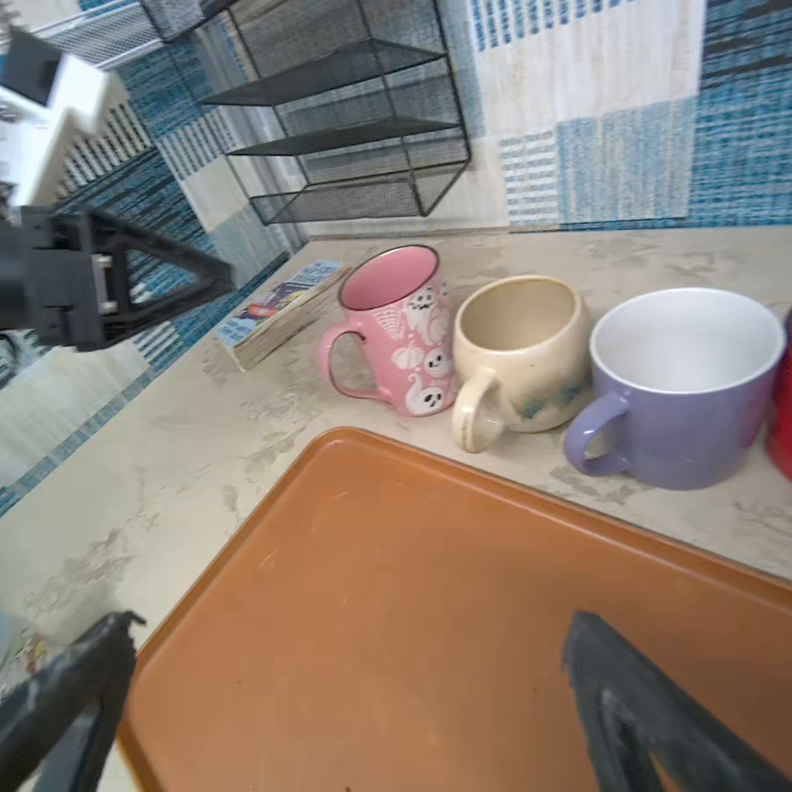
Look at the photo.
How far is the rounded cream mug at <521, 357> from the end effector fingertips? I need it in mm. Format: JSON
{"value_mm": 234}
